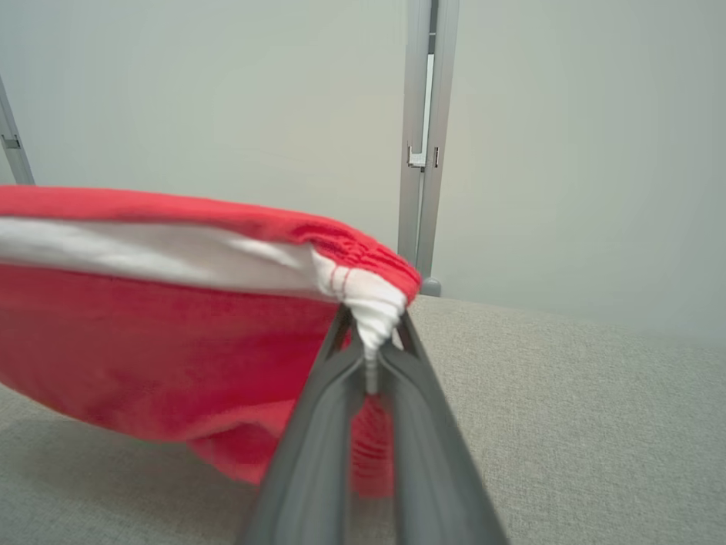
What depth does the camera see the point at <147, 31> at, in mm? A rough figure will do. Don't use digits.

six hundred ninety-four millimetres

Depth reading at the point at <583, 531>, in mm? A rough figure will do. Don't use digits.

two hundred fourteen millimetres

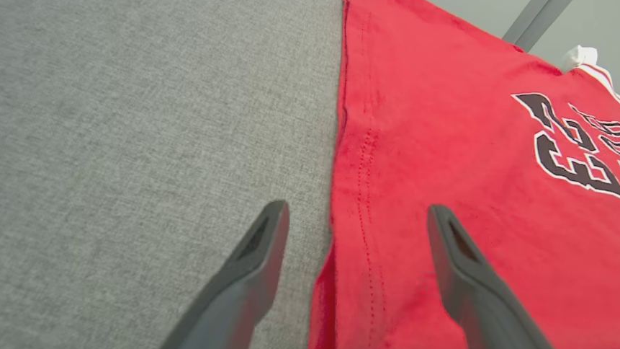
What depth does the camera see the point at <148, 170> at, in mm? A rough figure will do. Don't use digits.

one hundred thirty-nine millimetres

Depth reading at the point at <102, 230>, in mm? A rough figure will do. Don't use digits.

one hundred twenty-three millimetres

